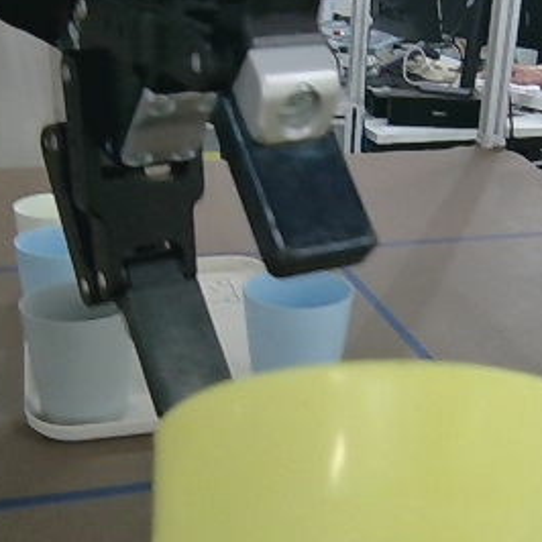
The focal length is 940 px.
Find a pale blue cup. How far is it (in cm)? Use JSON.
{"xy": [298, 316], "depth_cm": 62.1}
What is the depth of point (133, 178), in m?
0.321
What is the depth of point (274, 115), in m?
0.219
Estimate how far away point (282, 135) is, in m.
0.227
